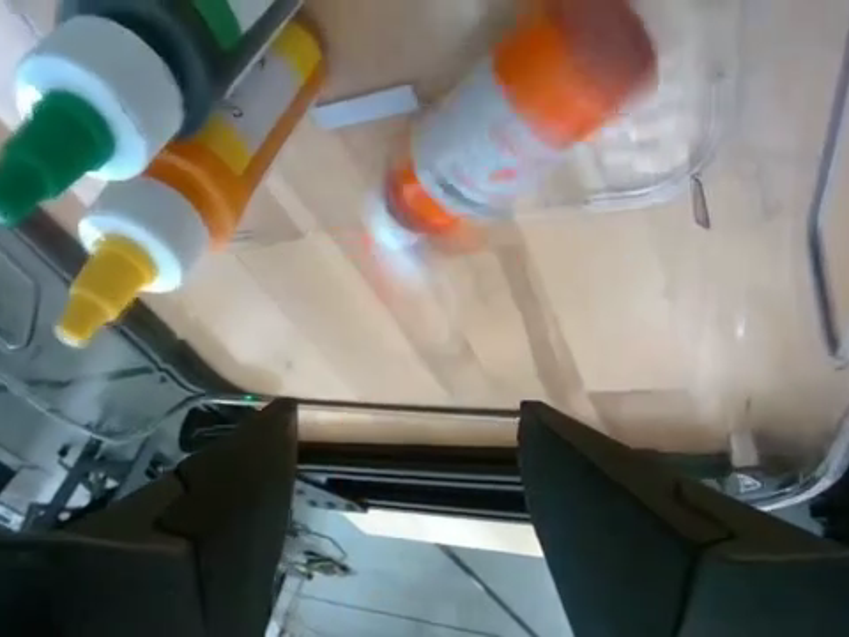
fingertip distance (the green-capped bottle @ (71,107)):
0.08 m
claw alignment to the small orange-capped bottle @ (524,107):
Right by 0.03 m, up by 0.06 m
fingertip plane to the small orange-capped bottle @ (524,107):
0.06 m
